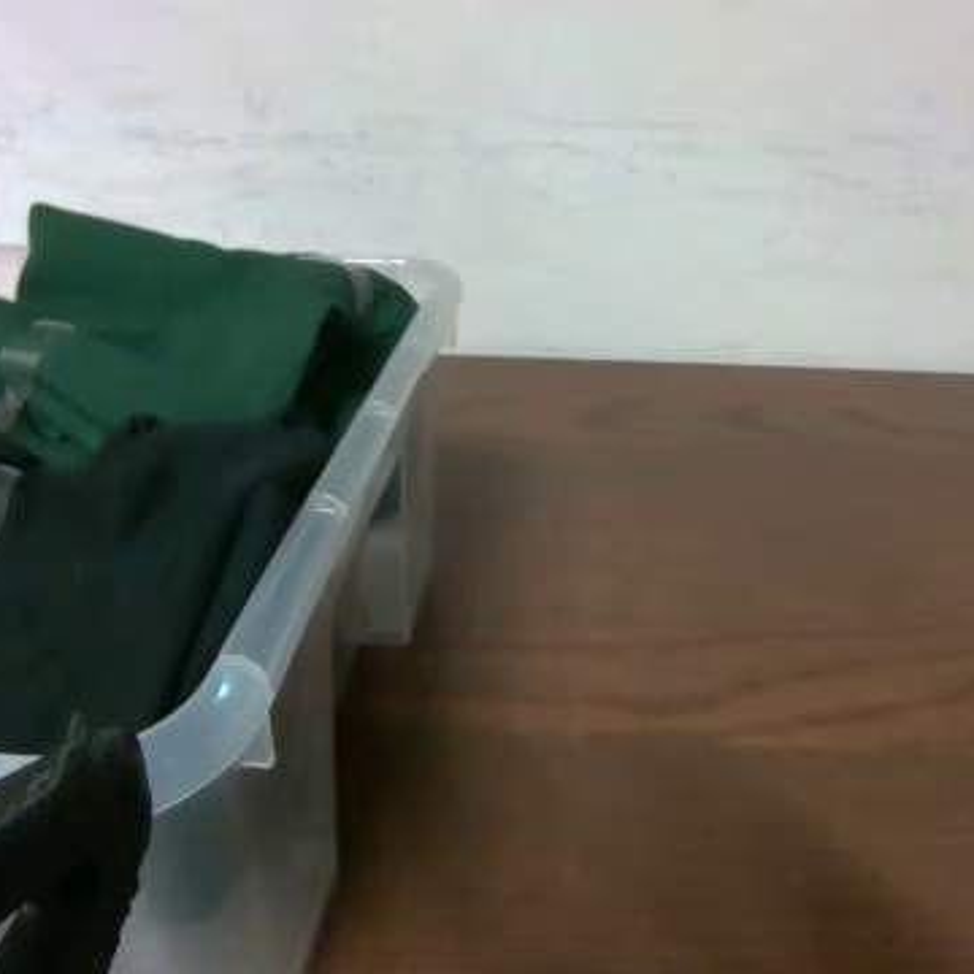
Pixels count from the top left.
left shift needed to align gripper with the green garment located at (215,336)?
Yes
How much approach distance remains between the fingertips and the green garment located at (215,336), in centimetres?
20 centimetres
